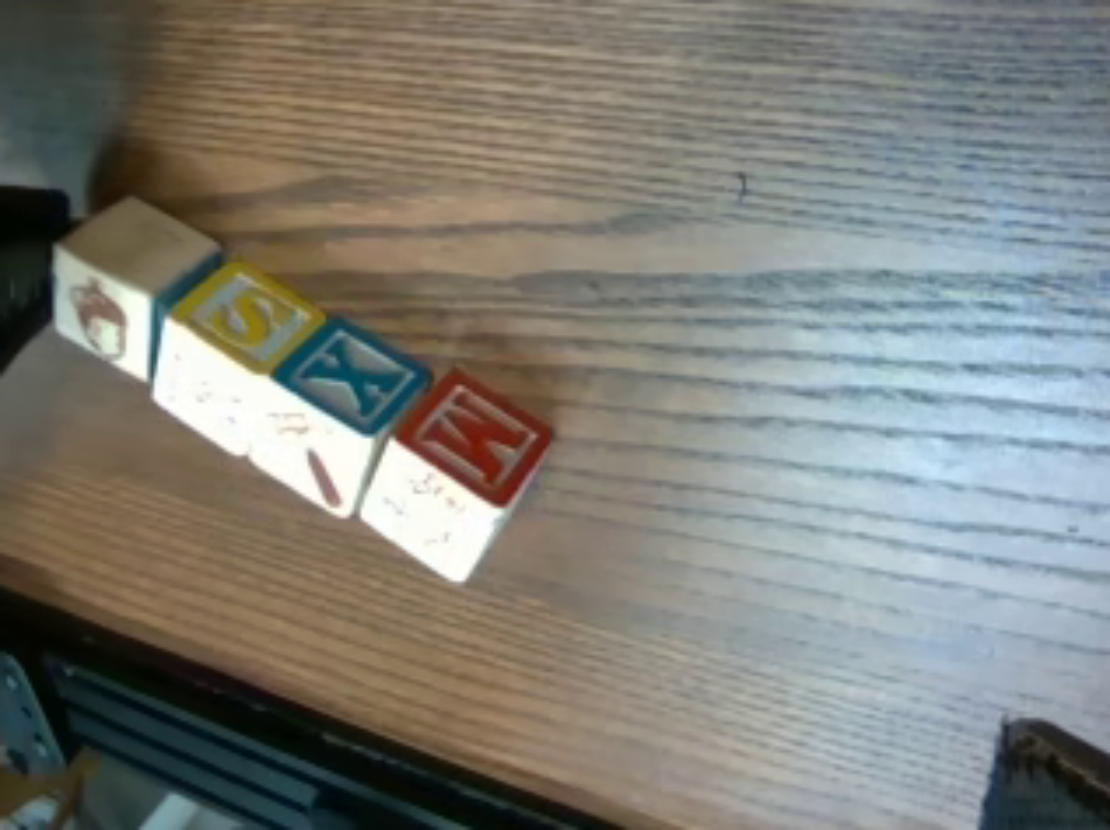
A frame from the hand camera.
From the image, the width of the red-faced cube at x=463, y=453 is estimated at 1.2 inches.
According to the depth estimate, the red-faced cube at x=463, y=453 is 10.0 inches from the camera.
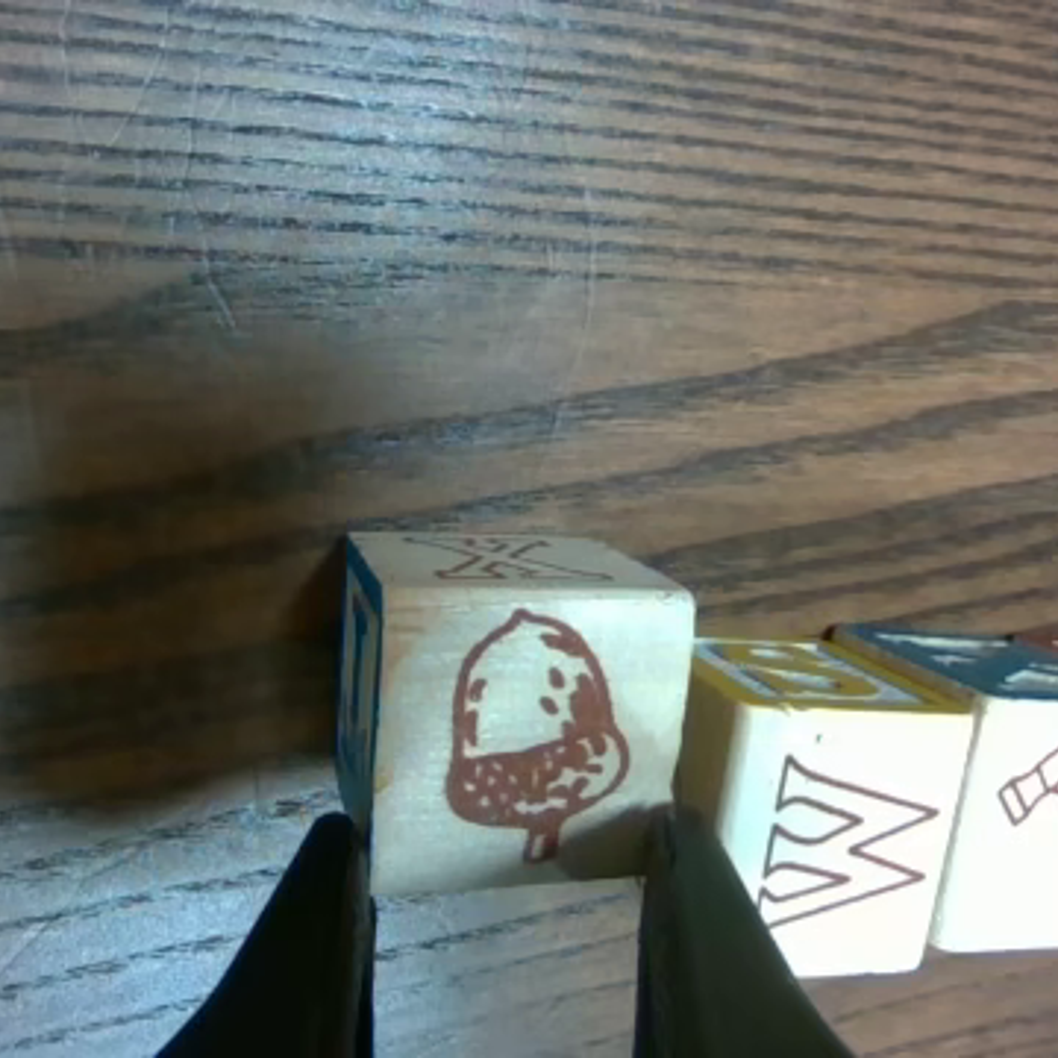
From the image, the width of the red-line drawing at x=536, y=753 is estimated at 0.7 inches.
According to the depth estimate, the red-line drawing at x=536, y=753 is 3.5 inches from the camera.
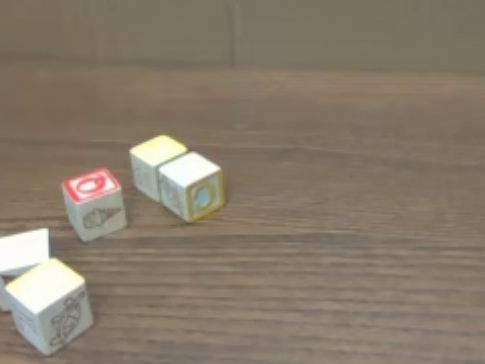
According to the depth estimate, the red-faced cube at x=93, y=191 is 16.0 inches from the camera.
